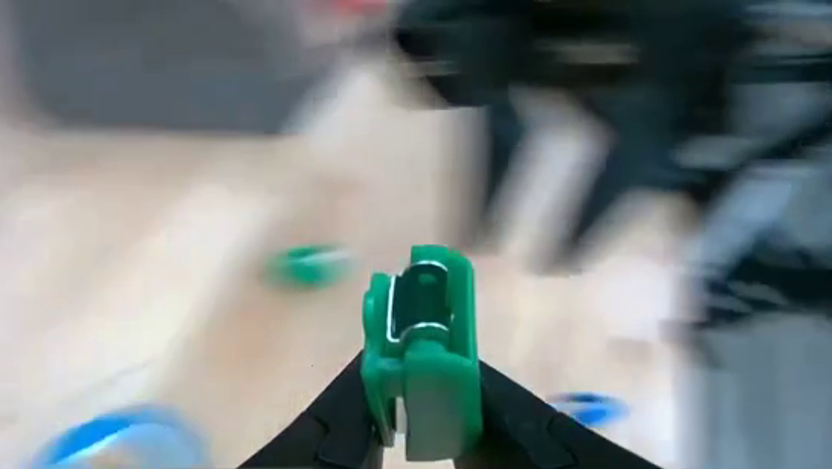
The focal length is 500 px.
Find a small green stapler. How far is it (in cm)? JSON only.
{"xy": [422, 355], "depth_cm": 6.7}
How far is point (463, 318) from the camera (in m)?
0.073
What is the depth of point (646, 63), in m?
0.146
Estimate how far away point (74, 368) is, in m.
0.236
